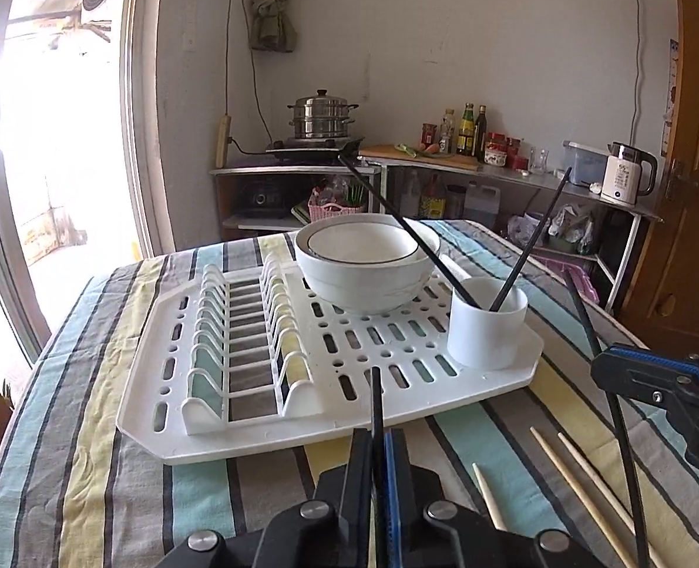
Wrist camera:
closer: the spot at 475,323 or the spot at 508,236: The spot at 475,323
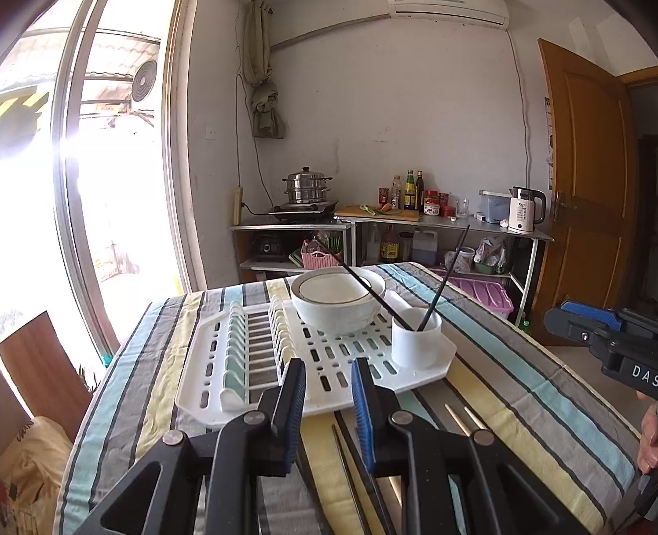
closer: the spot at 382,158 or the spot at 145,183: The spot at 382,158
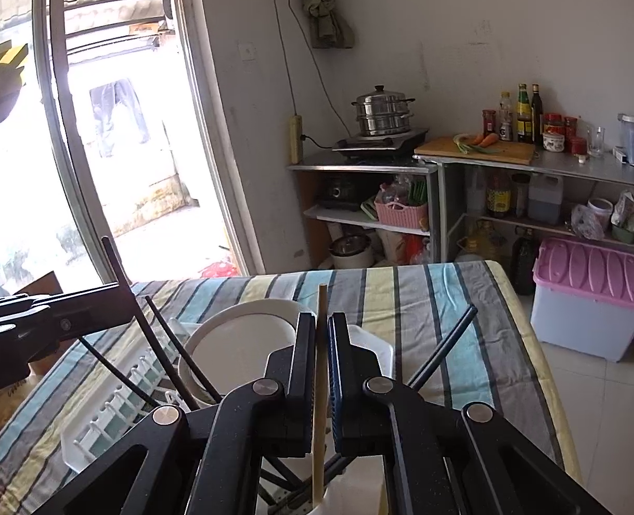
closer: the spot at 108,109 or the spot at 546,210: The spot at 546,210
